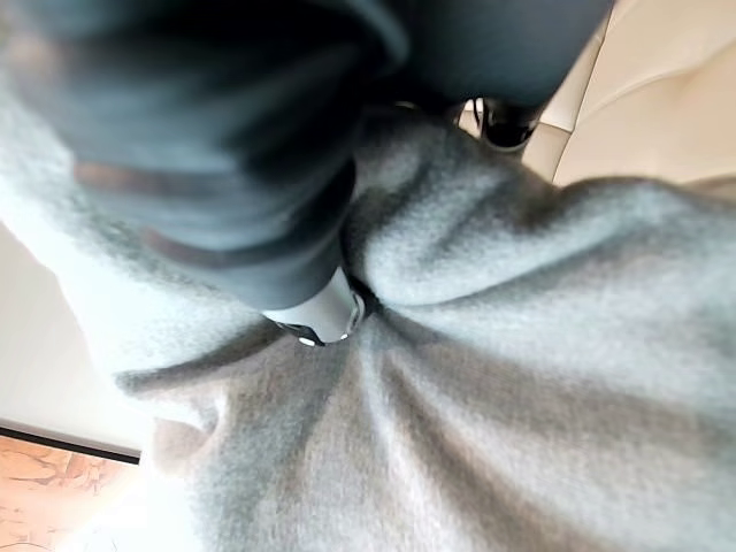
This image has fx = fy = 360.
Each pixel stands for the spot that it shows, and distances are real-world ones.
d(the point at (x=710, y=202), the point at (x=374, y=178)): 9 centimetres
d(the point at (x=330, y=47), the point at (x=621, y=236)): 9 centimetres
d(the point at (x=152, y=404), the point at (x=613, y=481)): 13 centimetres
the point at (x=621, y=236) depth estimate: 10 centimetres
distance camera to the point at (x=613, y=481): 10 centimetres
the point at (x=374, y=178) camera range: 9 centimetres
closer to camera (the point at (x=152, y=404) vs the point at (x=330, y=47)): the point at (x=330, y=47)
